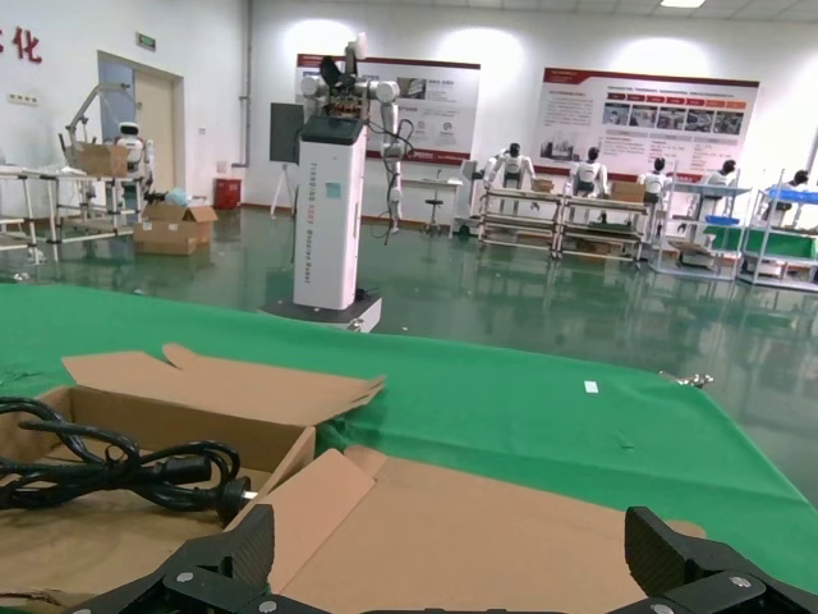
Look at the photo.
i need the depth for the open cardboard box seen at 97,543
351 mm
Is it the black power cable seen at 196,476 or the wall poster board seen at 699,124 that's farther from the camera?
the wall poster board
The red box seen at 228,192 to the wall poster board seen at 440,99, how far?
3158 mm
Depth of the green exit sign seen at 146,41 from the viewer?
5558 mm
